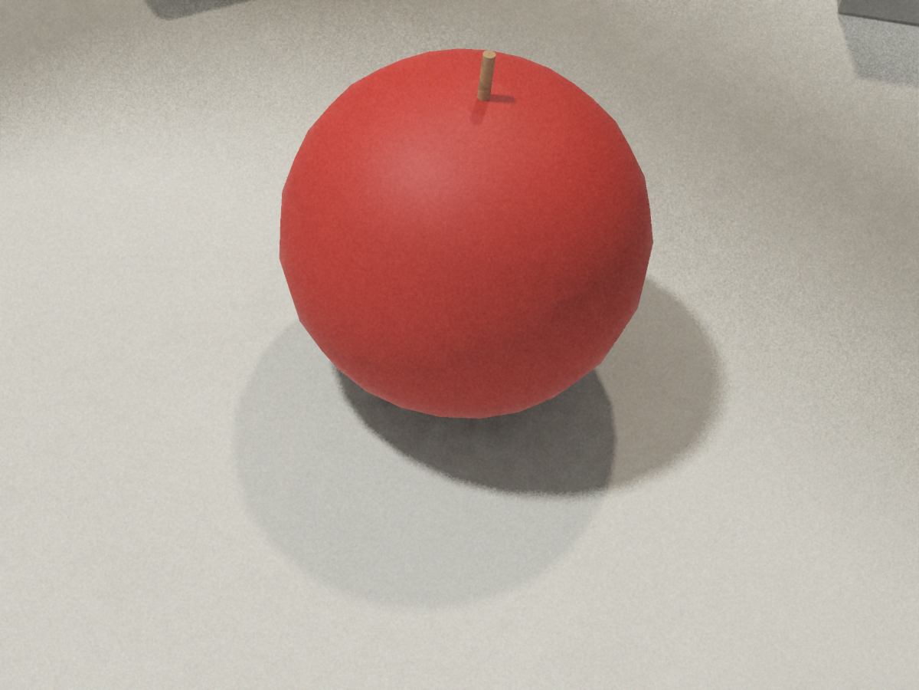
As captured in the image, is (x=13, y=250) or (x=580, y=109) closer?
(x=580, y=109)

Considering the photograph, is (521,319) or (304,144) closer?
(521,319)

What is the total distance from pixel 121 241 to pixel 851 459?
17.3 cm

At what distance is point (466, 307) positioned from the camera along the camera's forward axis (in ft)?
1.07

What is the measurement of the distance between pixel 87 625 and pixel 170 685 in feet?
0.07

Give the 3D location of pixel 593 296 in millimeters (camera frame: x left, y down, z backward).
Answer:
(-26, -9, -334)

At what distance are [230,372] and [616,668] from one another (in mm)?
107

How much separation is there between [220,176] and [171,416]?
3.10 inches

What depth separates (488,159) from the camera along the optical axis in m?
0.33

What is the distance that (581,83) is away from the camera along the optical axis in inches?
18.13

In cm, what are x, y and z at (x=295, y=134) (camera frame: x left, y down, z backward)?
(4.1, -5.3, -43.4)

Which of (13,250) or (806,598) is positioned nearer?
(806,598)

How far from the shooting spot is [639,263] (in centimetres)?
34.5

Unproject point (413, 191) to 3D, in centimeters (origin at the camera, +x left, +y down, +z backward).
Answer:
(0.9, -2.9, -32.4)

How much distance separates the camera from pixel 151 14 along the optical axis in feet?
1.52

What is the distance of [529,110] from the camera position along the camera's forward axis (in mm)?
335

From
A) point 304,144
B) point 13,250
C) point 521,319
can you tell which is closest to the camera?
point 521,319

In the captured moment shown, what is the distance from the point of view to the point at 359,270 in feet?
1.08

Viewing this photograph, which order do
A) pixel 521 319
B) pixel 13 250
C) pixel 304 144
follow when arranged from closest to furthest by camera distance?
pixel 521 319 < pixel 304 144 < pixel 13 250

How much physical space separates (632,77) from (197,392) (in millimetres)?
162

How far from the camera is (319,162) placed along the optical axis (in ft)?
1.11

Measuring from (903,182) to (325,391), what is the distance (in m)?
0.17

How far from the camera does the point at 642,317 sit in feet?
1.31
